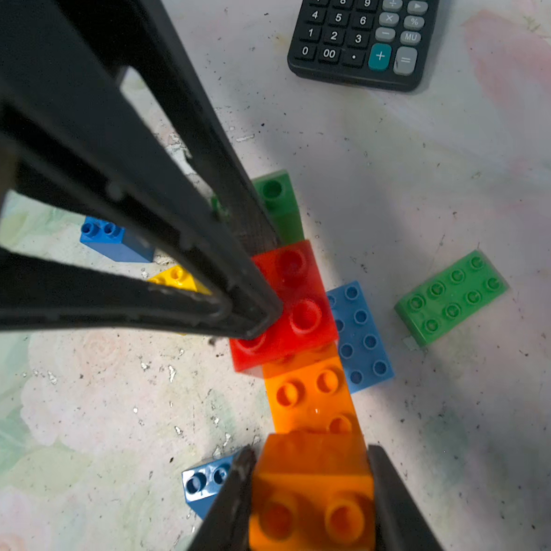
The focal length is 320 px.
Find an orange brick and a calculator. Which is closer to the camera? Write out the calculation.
Orange brick: at (313, 483), depth: about 7.7 cm
Calculator: at (363, 33), depth: about 28.1 cm
Compare the depths: 7.7 < 28.1
Answer: orange brick
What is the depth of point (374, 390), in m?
0.22
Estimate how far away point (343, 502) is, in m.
0.07
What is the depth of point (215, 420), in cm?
22.0
